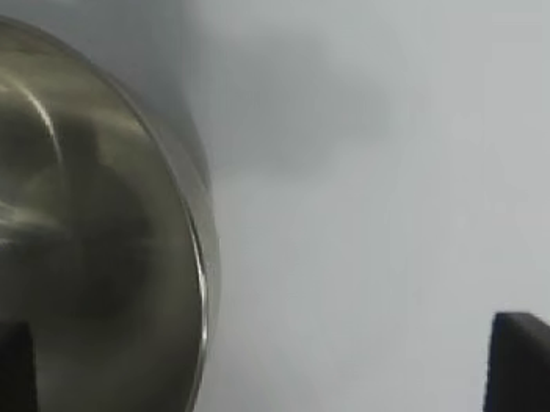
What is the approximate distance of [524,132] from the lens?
32.6 cm

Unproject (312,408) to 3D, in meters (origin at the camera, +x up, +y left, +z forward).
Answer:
(-0.088, -0.016, 0.357)

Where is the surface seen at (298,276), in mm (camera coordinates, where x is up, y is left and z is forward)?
(-31, -10, 354)

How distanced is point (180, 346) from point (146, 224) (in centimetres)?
5.8

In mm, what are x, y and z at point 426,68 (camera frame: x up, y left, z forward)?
(57, -63, 334)

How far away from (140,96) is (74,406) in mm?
145

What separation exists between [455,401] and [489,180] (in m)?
0.093

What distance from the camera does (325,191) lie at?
13.72 inches

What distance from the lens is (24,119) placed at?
37.4 cm

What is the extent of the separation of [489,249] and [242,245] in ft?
0.346

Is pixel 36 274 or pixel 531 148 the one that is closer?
pixel 531 148

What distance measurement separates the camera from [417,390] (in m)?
0.345

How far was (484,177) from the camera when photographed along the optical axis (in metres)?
0.331

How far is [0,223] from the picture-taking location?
15.27 inches

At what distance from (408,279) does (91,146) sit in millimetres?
156

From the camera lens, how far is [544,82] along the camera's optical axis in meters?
0.323

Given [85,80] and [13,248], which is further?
[13,248]

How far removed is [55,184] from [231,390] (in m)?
0.127

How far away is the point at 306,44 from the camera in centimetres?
34.5

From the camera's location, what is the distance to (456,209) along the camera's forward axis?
0.335m
